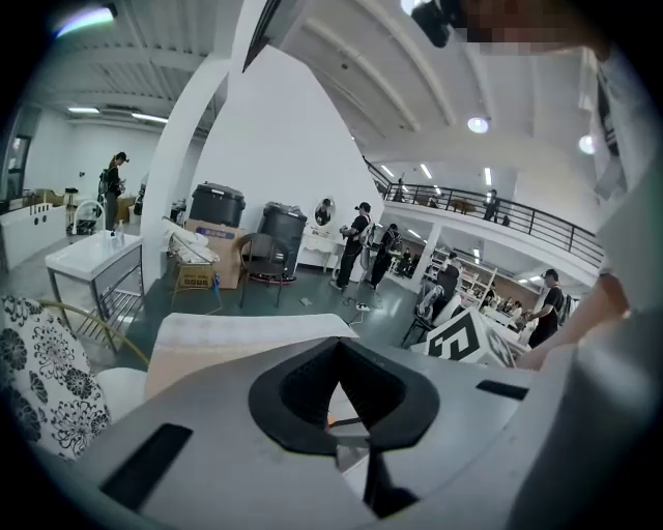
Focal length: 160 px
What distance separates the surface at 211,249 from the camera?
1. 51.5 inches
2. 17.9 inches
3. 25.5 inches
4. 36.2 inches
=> 1.
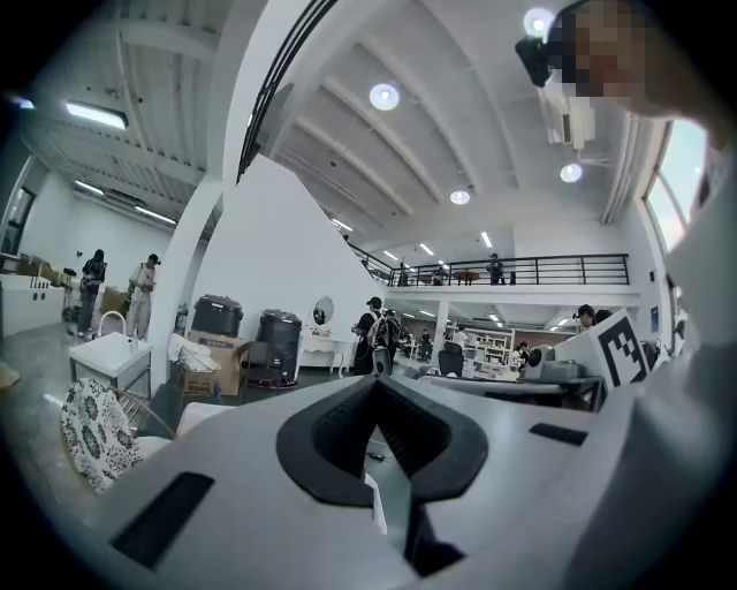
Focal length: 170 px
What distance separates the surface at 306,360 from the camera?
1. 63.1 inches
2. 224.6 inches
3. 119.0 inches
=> 3.
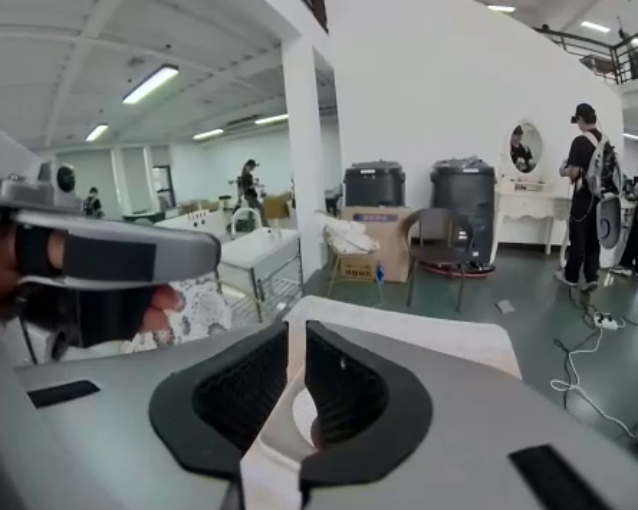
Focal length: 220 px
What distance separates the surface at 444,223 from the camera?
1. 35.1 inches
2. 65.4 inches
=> 2.
